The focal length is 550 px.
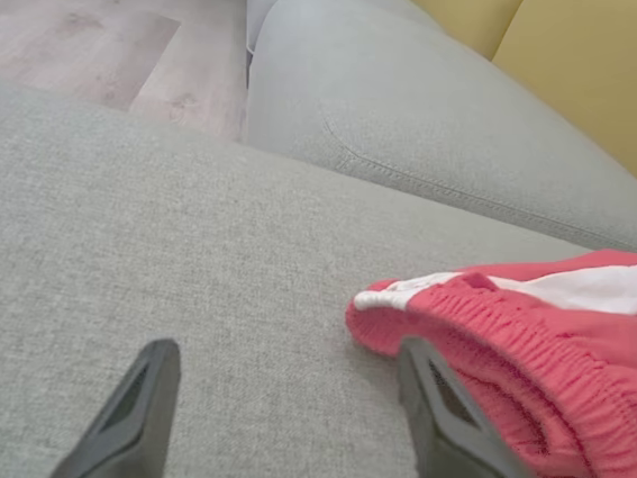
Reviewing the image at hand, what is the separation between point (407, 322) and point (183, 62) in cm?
173.9

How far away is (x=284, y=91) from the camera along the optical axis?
81.3 cm

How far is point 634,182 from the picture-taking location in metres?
0.804

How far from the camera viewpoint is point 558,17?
134.9 cm

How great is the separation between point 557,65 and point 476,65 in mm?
239

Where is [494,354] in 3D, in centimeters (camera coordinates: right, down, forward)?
(5.3, 3.5, 16.6)

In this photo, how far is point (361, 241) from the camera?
28.1cm

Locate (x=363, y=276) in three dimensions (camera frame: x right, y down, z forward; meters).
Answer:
(0.020, 0.017, 0.249)

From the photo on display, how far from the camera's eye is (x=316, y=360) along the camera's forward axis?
190 millimetres

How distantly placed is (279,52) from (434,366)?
3.344 feet

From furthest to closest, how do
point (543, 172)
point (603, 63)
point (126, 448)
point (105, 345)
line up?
point (603, 63) > point (543, 172) > point (105, 345) > point (126, 448)

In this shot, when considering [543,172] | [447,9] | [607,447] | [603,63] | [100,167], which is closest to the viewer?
[607,447]

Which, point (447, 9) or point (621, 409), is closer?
point (621, 409)

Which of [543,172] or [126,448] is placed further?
[543,172]

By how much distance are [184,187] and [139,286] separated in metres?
0.087

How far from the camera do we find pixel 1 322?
6.17 inches

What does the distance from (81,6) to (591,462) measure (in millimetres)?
2117

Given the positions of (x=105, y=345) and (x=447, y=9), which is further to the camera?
(x=447, y=9)

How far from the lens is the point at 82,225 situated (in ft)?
0.694

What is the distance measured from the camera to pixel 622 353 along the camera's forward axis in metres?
0.168

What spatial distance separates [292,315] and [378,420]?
0.172 feet

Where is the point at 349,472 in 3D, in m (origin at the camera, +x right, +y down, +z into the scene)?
(0.009, 0.068, 0.154)

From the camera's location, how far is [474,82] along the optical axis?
95.4cm
